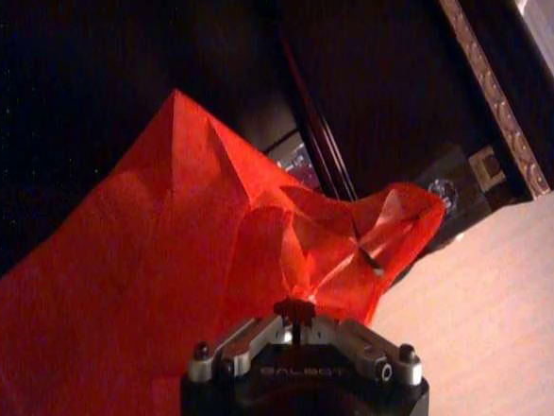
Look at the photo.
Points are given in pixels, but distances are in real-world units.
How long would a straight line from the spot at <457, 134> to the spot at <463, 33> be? approximately 0.069 m
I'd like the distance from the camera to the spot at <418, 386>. approximately 0.122 m
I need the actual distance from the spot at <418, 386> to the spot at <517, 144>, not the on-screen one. approximately 0.229 m
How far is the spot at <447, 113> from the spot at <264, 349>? approximately 0.256 m
